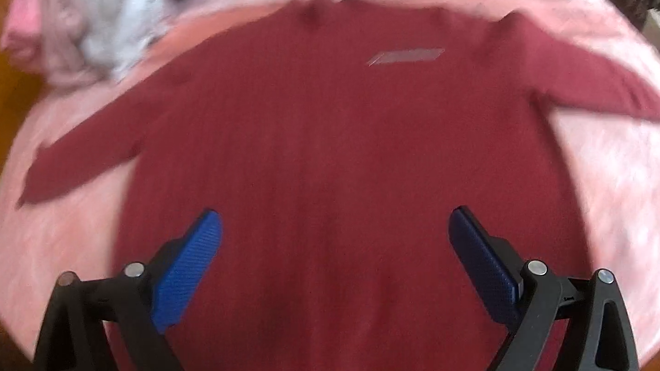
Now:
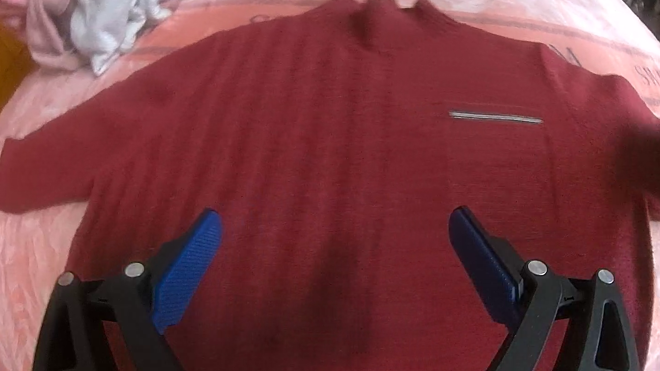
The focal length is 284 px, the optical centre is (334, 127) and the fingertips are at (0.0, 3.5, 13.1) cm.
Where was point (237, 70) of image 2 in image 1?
[224, 69]
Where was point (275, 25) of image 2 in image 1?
[252, 24]
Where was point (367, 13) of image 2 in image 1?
[317, 8]
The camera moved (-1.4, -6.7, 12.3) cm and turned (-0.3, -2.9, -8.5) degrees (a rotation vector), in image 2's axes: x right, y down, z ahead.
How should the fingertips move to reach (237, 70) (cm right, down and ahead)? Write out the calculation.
Match in image 1: (224, 69)
Lens distortion: too large to triangulate
Depth ≈ 24.6 cm
Right of the camera ≈ -8.8 cm
Down from the camera ≈ -5.2 cm
Offset = (right, down, depth) - fingertips = (-8.8, -5.2, 24.6) - (0.0, 3.5, 13.1) = (-8.8, -8.7, 11.5) cm
Between the fingers? no
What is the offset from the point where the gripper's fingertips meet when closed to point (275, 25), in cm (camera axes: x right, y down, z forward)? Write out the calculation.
Match in image 1: (252, 24)
Lens distortion: too large to triangulate
Depth ≈ 28.3 cm
Right of the camera ≈ -6.2 cm
Down from the camera ≈ -10.8 cm
Offset = (right, down, depth) - fingertips = (-6.2, -10.8, 28.3) - (0.0, 3.5, 13.1) = (-6.2, -14.3, 15.2) cm
Between the fingers? no
